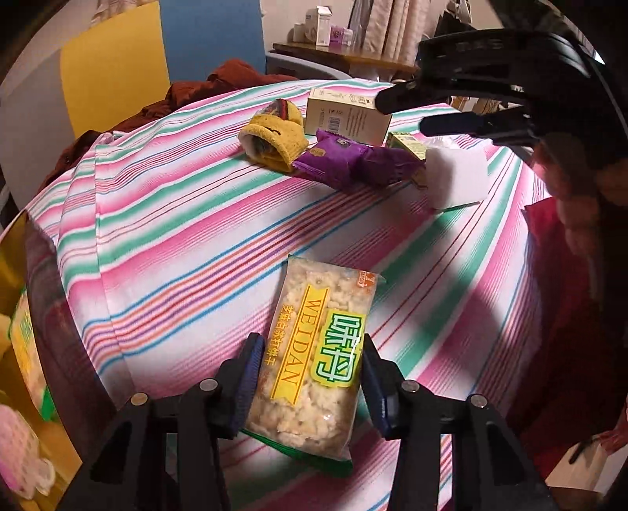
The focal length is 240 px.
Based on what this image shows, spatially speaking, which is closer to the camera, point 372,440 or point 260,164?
point 372,440

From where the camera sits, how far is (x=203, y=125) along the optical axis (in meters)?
0.248

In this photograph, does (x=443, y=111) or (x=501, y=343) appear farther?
(x=443, y=111)

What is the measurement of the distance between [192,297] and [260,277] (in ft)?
0.149

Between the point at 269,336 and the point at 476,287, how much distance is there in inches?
6.44

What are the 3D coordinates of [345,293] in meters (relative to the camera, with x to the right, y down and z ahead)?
(0.018, 0.009, 0.119)

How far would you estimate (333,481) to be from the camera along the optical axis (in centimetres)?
9.2

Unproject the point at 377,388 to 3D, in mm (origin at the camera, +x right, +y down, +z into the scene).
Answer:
(25, 41, 77)

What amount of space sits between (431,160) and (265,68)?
0.841 metres

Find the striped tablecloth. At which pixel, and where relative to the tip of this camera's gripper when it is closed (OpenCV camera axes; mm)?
[177,236], offset (-97, -63, 29)

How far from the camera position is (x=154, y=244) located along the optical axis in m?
0.153

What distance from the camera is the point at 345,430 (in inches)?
3.40

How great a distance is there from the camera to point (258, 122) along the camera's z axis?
193mm

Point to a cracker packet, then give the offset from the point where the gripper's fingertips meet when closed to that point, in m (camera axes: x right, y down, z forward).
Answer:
(314, 362), offset (0.003, 0.004, -0.029)

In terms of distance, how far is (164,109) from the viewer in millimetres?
455

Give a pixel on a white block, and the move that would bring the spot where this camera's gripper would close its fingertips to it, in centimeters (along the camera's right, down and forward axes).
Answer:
[457,177], offset (14.1, -12.6, 5.2)

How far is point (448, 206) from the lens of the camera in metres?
0.199

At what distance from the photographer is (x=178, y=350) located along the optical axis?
11.9 cm

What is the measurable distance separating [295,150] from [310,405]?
20.2 cm
